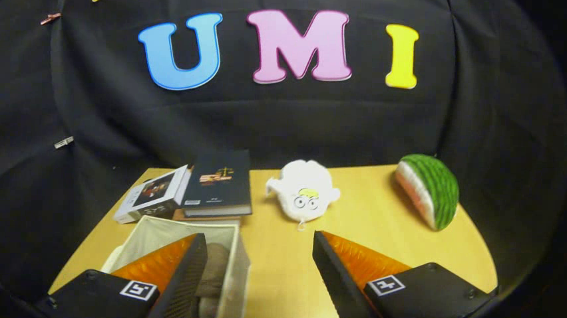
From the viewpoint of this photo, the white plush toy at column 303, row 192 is 534 mm away.
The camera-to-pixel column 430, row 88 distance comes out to 800 mm.
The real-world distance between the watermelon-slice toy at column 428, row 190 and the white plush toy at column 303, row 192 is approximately 343 mm.
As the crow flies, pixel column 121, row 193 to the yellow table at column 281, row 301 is 989 mm.
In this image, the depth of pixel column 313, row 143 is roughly 897 mm.
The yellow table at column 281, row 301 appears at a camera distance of 341 mm.
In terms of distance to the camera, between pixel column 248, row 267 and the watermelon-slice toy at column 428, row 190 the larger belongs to the watermelon-slice toy at column 428, row 190.
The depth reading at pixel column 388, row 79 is 770 mm.
